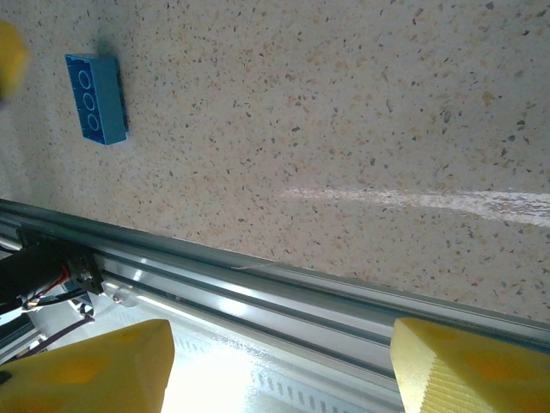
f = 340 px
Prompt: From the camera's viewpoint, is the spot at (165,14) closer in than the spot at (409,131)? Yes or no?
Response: no

